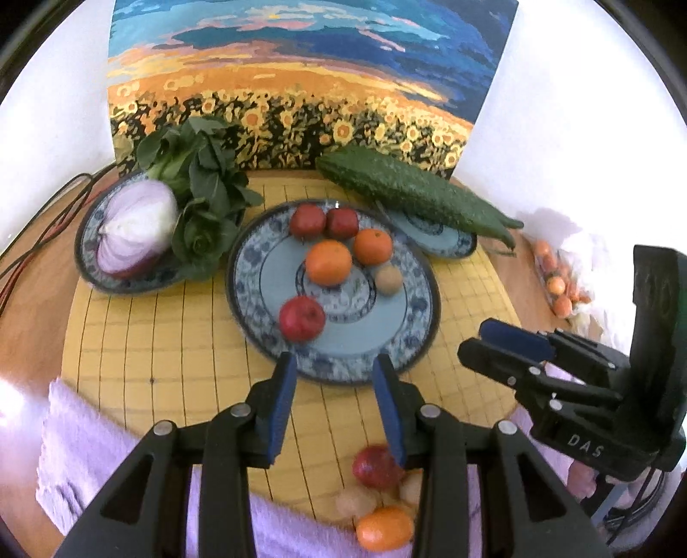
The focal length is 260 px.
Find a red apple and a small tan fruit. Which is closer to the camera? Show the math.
Red apple: at (302, 319), depth ≈ 16.1 cm
Small tan fruit: at (389, 280), depth ≈ 20.7 cm
Depths: 16.1 < 20.7
Answer: red apple
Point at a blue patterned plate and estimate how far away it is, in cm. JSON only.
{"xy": [387, 331], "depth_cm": 20.2}
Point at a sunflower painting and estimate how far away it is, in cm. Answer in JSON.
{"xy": [301, 86], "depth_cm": 21.7}
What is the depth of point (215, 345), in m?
0.17
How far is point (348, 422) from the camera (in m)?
0.16
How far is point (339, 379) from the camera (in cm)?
16.2
